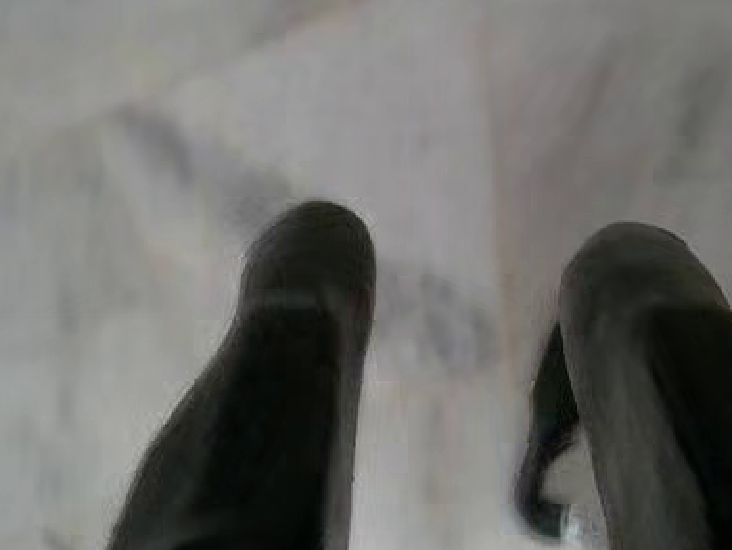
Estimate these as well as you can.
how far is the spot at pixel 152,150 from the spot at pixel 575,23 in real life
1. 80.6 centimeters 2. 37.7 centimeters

2. 37.7 centimeters

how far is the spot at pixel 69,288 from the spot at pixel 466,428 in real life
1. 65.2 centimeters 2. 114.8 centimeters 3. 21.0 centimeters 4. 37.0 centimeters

4. 37.0 centimeters

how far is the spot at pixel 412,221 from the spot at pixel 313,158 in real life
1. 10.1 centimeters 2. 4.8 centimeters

1. 10.1 centimeters

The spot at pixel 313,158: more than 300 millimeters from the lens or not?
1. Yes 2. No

1. Yes

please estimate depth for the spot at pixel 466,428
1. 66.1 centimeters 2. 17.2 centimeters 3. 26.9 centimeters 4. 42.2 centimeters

1. 66.1 centimeters

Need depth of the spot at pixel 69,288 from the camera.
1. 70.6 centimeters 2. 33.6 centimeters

1. 70.6 centimeters

